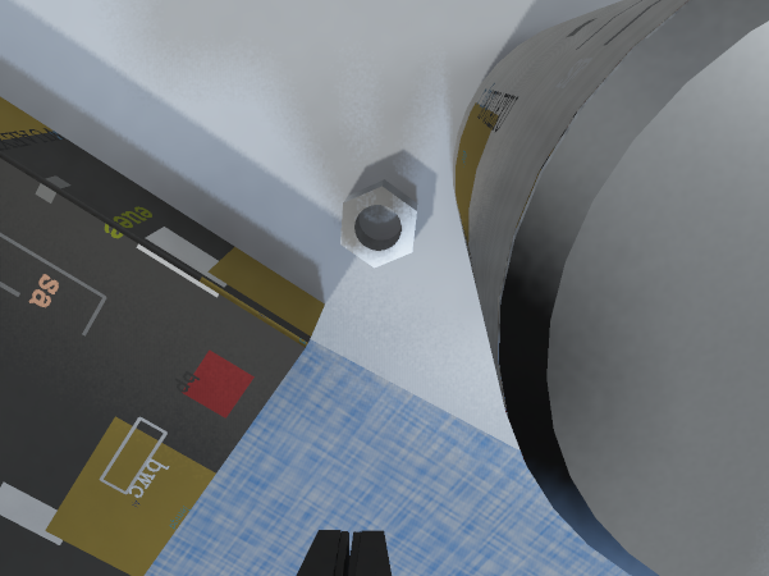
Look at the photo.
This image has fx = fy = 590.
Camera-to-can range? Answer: roughly 5.2 cm
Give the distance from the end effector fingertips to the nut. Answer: roughly 7.9 cm
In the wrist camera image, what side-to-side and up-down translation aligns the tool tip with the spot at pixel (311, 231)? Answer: left: 1.8 cm, up: 3.4 cm
